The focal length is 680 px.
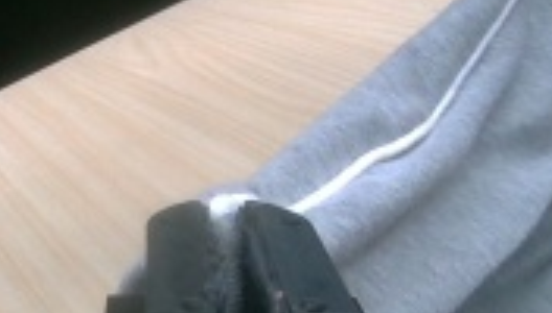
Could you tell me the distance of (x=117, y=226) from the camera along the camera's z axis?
33.4 cm

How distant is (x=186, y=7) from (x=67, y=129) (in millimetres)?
169

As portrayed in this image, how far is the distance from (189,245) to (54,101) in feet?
1.267

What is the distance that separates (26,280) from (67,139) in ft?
0.398

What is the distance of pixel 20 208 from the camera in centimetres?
35.7

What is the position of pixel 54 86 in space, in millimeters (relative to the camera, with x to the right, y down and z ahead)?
(-156, -50, 468)

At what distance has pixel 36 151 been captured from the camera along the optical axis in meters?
0.403

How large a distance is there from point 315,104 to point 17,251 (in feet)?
0.605

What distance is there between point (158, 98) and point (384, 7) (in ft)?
0.549

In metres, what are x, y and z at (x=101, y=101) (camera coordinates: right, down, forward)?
(-0.115, -0.036, 0.441)

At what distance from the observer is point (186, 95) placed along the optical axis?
16.93 inches

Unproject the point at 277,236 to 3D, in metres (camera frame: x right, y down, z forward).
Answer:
(0.000, 0.011, 0.096)

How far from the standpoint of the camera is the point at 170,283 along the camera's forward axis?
84 millimetres

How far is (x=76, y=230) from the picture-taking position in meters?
0.336

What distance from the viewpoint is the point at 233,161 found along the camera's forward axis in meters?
0.366

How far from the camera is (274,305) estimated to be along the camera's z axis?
80 millimetres

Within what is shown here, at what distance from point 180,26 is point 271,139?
177mm

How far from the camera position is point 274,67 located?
0.442 m
